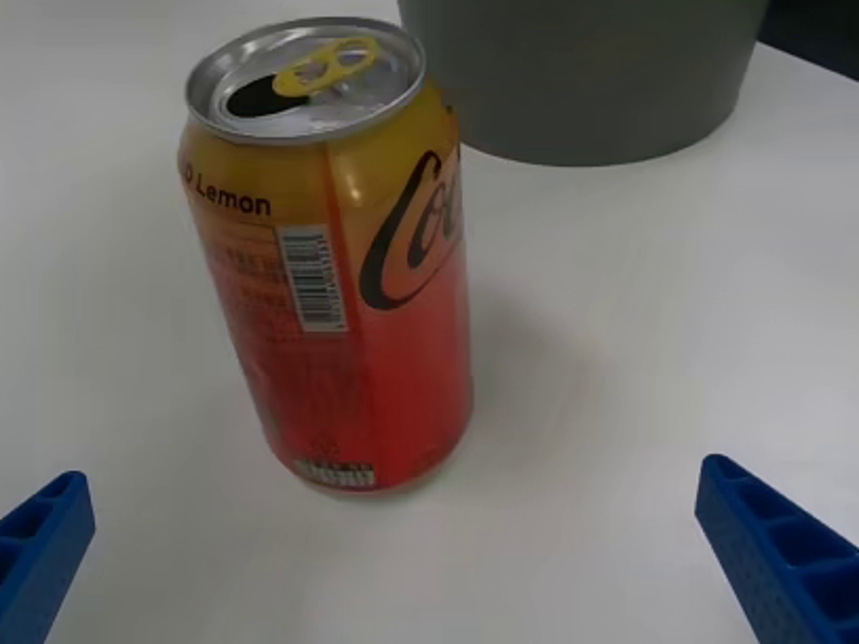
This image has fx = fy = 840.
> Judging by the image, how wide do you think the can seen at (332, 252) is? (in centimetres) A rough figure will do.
6 cm.
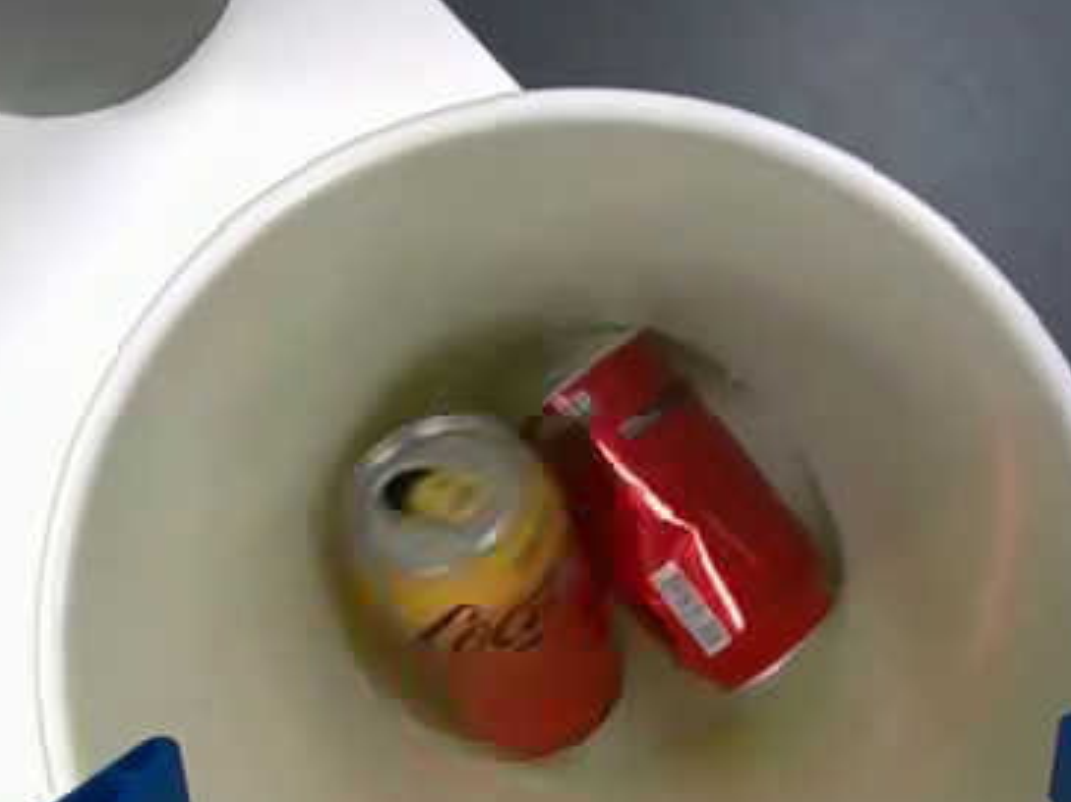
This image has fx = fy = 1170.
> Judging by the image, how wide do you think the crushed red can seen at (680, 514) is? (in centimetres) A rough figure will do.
6 cm.
